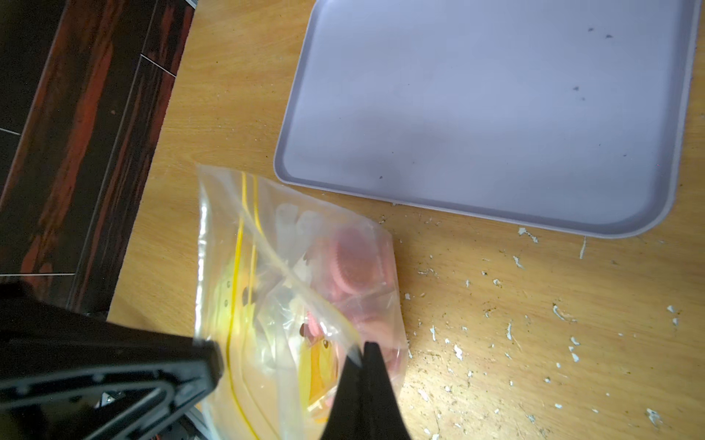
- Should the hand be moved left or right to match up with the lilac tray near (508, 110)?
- From what I can see, right.
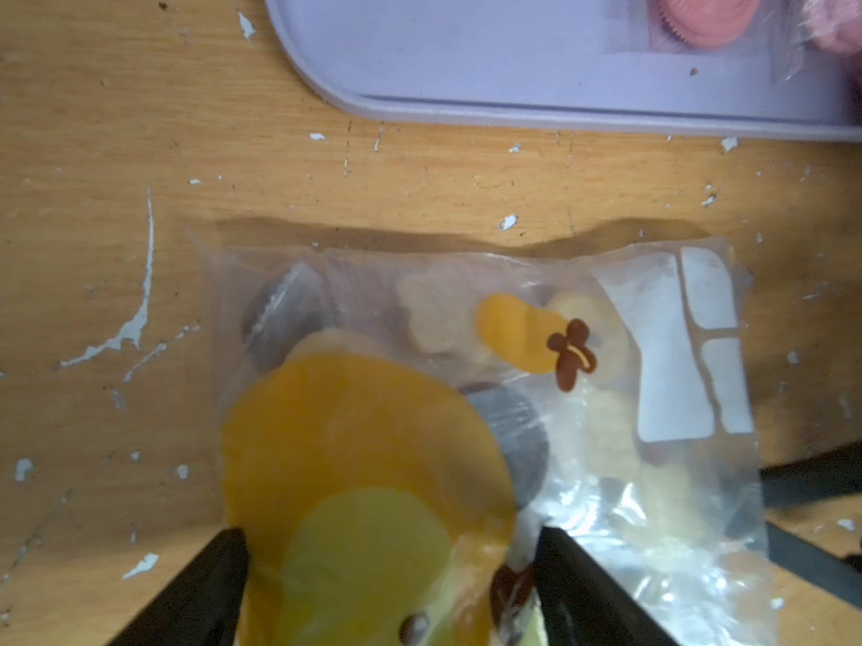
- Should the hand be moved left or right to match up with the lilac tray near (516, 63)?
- From what I can see, right.
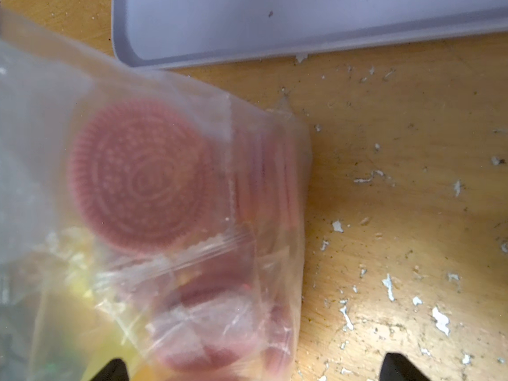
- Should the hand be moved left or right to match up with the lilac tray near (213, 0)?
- From what I can see, left.
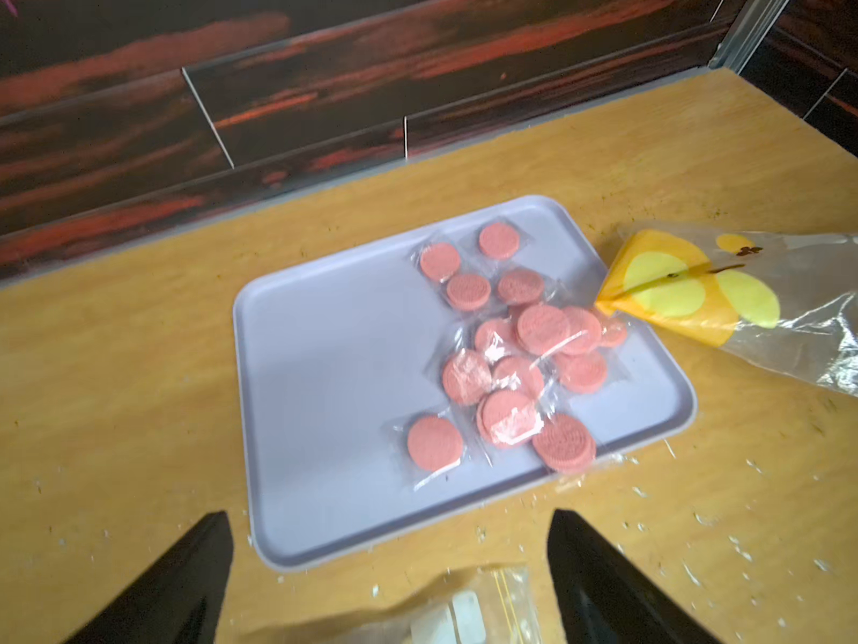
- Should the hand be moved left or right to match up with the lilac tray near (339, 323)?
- From what I can see, left.
